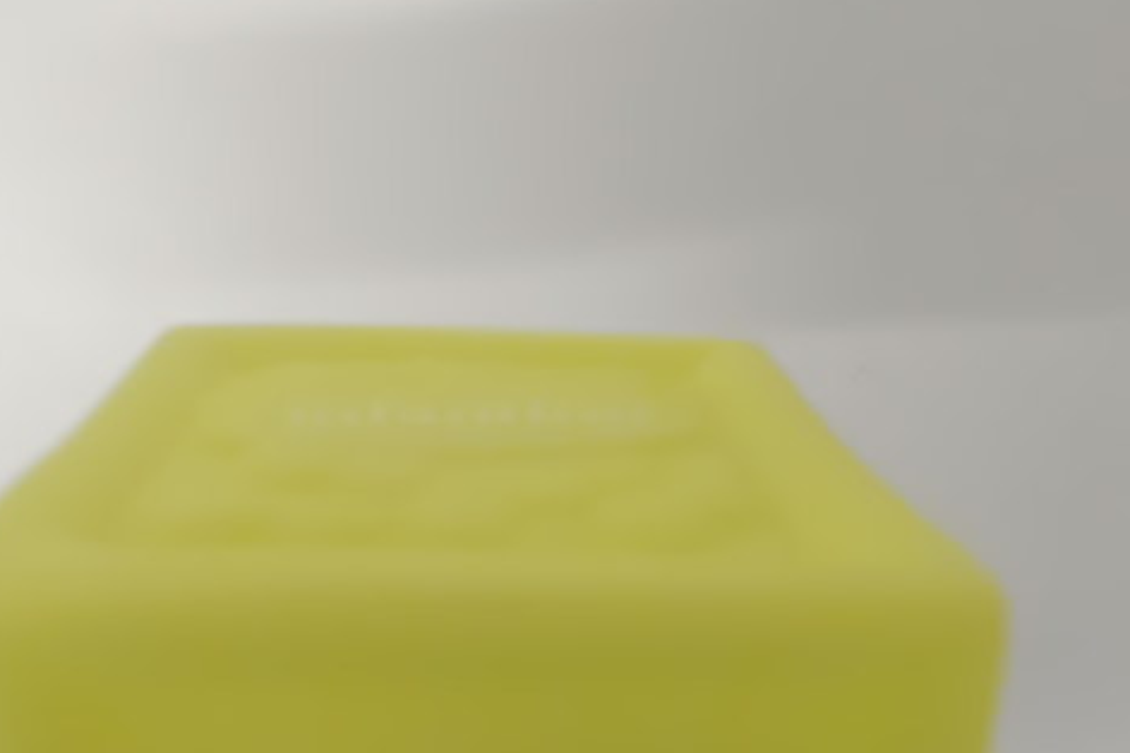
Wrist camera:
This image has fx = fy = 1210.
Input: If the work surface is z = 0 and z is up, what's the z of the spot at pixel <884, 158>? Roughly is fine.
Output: Its height is 0 centimeters.
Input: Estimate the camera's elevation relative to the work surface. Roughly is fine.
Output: The camera is at 23 centimeters.
